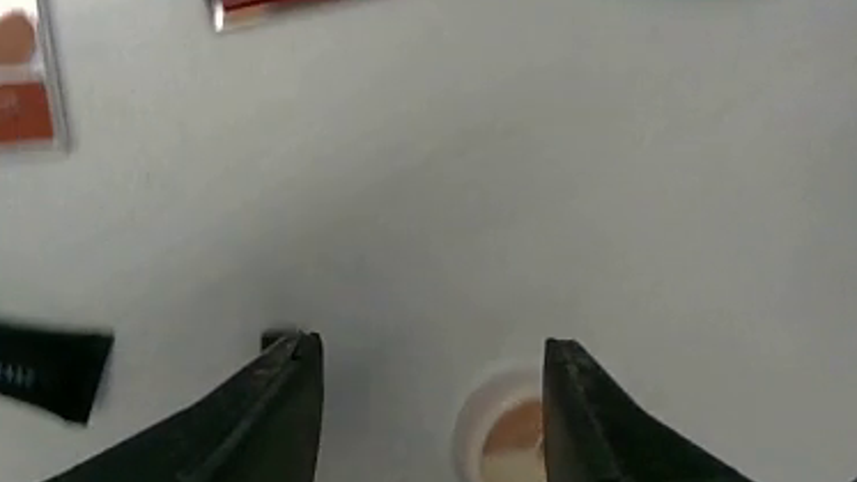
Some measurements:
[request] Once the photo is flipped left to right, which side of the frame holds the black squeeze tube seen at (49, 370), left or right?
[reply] Right
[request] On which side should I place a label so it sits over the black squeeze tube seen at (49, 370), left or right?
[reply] Left
